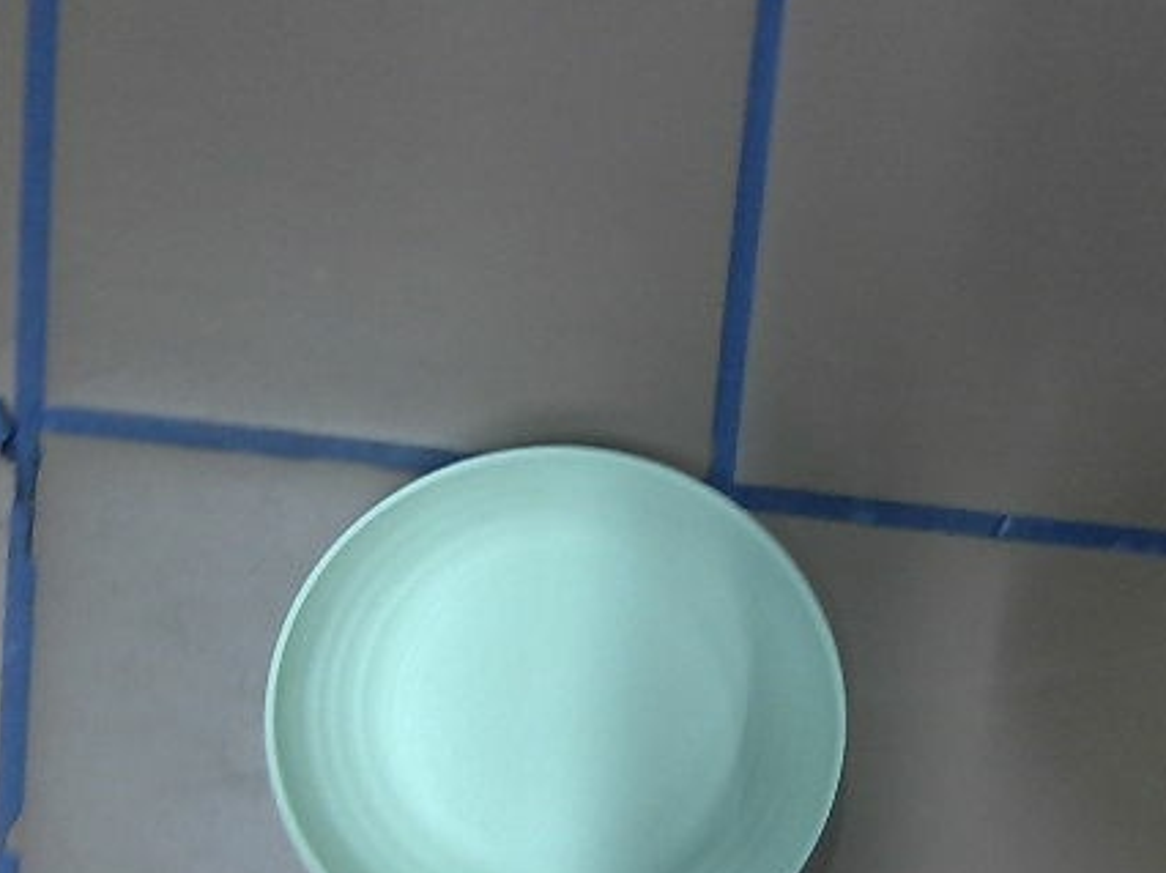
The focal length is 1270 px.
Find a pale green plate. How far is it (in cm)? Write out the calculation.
Pixel: (554, 696)
Opposite edges: (266, 721), (844, 721)
Size in pixels = 844 − 266 = 578 px
Real size ≈ 21.0 cm
Distance from the camera = focal length × real size ÷ size in pixels = 1270 × 21.0 ÷ 578 = 46.1 cm
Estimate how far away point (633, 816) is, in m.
0.486
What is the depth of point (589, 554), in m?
0.468
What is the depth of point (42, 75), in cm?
43.3
